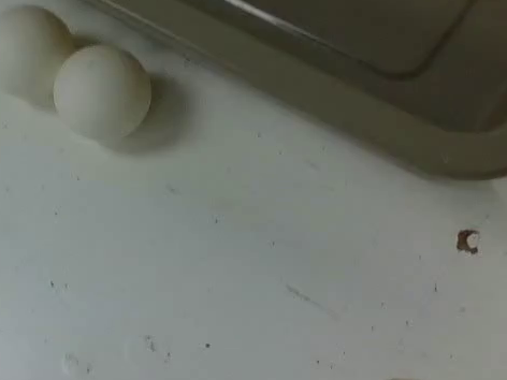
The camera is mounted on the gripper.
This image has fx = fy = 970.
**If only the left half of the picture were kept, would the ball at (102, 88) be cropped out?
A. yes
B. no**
B

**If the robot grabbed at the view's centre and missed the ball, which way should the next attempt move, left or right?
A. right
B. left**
B

